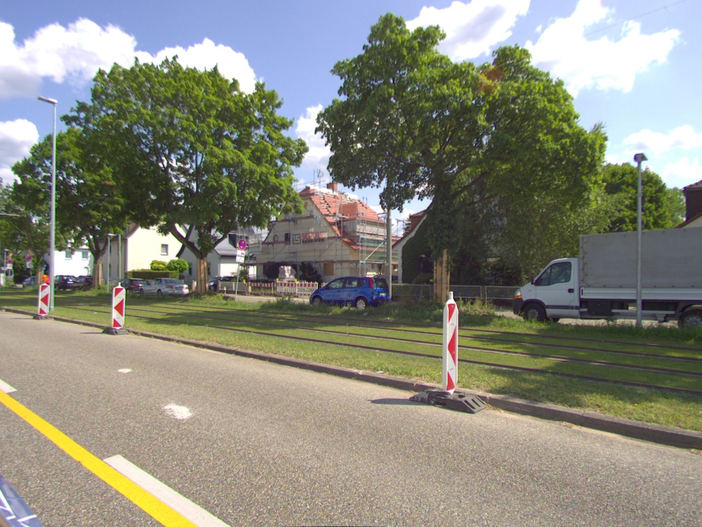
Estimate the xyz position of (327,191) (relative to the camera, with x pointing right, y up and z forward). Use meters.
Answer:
(-2.44, 7.07, 44.35)

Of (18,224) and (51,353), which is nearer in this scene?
(51,353)

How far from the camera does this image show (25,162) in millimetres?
34527

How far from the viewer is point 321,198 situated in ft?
139

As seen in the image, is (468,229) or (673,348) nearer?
(673,348)

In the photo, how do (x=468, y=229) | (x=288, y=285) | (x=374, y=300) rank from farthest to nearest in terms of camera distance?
(x=288, y=285) → (x=468, y=229) → (x=374, y=300)

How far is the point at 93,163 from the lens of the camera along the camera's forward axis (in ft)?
82.2

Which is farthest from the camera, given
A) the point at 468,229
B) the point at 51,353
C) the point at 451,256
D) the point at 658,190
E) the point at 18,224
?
the point at 18,224

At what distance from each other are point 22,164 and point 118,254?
1713cm

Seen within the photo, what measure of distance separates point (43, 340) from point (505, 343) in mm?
10574

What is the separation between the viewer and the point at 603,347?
9.60 m

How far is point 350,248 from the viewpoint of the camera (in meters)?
37.2

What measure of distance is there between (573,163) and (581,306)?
13.9 feet

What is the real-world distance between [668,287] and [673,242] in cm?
119

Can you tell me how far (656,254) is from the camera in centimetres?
1231

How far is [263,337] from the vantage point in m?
10.9

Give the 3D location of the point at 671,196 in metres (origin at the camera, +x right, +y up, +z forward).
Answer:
(29.55, 6.01, 41.23)

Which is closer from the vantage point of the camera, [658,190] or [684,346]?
[684,346]

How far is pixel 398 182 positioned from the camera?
19.0 m

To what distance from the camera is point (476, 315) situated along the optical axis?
14.8 m

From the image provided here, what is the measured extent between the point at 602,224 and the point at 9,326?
24414 millimetres

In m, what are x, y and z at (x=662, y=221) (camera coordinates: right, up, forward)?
(27.93, 3.70, 40.12)

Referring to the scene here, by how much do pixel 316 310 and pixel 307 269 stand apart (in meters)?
20.7
